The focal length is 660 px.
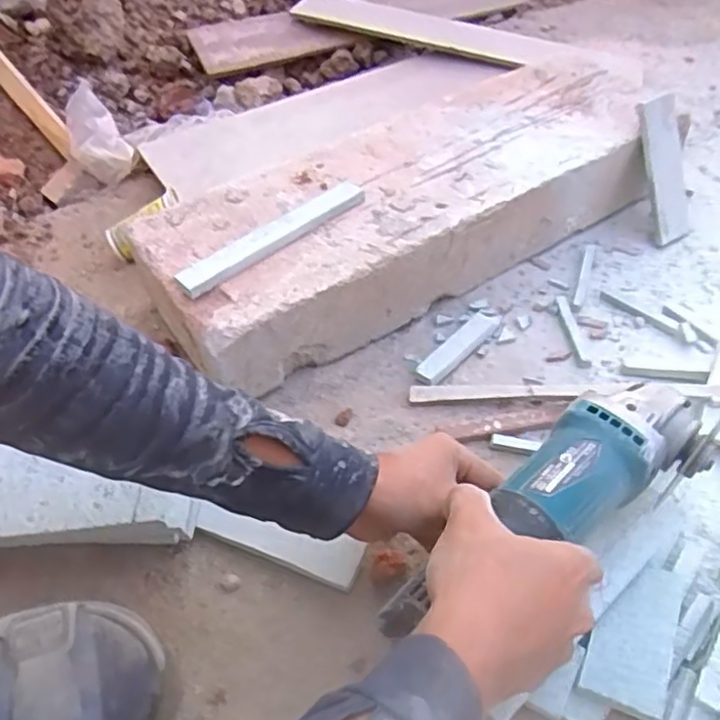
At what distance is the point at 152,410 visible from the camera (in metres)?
0.353

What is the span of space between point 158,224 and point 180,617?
361 millimetres

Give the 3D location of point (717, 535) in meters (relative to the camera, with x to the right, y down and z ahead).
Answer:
(0.276, 0.135, 0.511)

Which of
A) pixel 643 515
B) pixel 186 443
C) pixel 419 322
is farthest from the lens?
pixel 419 322

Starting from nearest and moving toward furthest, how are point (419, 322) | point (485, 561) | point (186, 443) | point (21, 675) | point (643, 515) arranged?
point (485, 561), point (186, 443), point (21, 675), point (643, 515), point (419, 322)

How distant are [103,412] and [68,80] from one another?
2.622 ft

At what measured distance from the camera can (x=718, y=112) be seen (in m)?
0.961

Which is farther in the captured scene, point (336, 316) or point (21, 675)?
point (336, 316)

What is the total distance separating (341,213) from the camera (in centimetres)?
63.7

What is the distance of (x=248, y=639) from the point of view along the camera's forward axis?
0.472 m

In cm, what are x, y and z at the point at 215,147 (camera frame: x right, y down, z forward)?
(-19.8, -28.9, 90.1)

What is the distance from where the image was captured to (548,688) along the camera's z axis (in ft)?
1.380

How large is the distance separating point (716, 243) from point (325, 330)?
46.9 centimetres

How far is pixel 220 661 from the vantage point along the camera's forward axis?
46.2 cm

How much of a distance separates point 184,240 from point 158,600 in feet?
1.057

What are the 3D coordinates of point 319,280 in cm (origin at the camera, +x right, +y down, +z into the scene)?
(-3.5, -6.9, 57.4)

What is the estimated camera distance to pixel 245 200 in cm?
66.1

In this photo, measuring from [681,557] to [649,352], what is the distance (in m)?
0.211

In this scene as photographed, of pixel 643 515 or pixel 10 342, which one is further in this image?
pixel 643 515

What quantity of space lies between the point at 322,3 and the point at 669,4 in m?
0.665

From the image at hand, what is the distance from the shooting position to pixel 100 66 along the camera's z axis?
97.0 cm

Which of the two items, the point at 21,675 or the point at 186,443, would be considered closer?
the point at 186,443

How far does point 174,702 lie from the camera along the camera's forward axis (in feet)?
1.453
